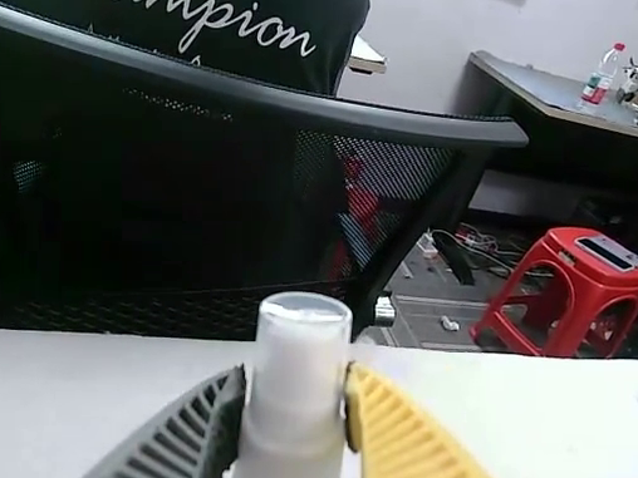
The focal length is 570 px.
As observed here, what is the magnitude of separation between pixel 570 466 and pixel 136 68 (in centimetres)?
38.3

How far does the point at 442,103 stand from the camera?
229.3cm

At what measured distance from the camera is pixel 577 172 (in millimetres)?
2323

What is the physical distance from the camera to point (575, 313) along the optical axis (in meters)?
1.595

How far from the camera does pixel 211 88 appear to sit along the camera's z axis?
1.238 ft

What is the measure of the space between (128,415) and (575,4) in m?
2.345

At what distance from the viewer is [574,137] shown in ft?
7.273

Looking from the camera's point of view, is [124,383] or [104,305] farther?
[104,305]

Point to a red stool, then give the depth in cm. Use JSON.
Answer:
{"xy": [579, 280], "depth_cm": 156.9}

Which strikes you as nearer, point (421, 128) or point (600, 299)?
point (421, 128)

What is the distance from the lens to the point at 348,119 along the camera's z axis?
0.410 m

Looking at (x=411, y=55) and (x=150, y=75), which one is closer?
(x=150, y=75)

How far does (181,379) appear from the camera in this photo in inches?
13.37

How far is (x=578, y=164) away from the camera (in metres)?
2.301

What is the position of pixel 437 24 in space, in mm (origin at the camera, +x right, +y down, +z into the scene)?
(423, -768, 2099)

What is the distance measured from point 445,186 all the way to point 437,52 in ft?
5.957

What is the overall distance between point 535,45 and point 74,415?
2312 mm

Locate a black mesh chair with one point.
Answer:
(215, 161)

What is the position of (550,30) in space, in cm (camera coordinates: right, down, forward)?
(86.5, -77.9, 221.4)
